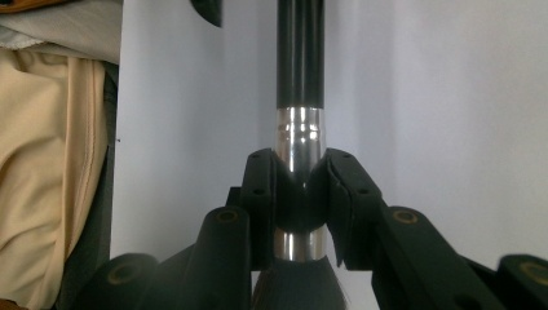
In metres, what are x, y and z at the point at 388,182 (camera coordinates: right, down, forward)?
(0.064, 0.016, 0.156)

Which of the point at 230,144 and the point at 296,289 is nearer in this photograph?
the point at 296,289

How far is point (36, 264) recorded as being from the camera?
9.03 inches

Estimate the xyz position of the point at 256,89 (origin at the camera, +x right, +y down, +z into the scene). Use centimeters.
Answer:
(-1.0, -3.8, 16.6)

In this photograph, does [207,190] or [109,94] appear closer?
[207,190]

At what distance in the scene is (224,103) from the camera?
6.61 inches

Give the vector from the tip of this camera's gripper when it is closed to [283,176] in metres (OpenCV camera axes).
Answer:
(-0.006, 0.000, -0.030)

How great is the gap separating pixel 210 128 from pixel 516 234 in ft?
0.58

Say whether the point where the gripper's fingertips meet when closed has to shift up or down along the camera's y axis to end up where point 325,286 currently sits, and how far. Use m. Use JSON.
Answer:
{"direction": "down", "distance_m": 0.030}

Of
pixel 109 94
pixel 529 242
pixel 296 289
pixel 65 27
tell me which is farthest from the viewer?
pixel 109 94

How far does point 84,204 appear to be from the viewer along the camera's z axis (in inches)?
9.21

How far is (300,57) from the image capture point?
79 millimetres

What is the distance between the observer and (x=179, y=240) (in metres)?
0.17

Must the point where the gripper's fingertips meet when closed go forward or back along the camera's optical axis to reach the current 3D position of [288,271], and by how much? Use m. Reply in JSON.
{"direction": "back", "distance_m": 0.028}

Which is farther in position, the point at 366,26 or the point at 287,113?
the point at 366,26

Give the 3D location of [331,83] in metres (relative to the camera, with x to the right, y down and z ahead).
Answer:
(0.033, -0.041, 0.161)

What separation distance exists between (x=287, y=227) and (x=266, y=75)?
105 millimetres

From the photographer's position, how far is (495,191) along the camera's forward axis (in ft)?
0.49

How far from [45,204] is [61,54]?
0.12 m

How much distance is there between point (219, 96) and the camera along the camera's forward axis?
6.63 inches

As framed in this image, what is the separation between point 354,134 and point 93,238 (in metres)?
0.23

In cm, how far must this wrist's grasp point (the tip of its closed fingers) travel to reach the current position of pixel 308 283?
4.5

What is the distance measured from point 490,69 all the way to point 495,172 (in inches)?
2.20

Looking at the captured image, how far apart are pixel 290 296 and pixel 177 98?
0.444ft

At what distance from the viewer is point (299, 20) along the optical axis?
78mm

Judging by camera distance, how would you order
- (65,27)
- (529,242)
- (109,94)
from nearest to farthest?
(529,242) → (65,27) → (109,94)

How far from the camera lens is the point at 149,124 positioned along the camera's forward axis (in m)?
0.17
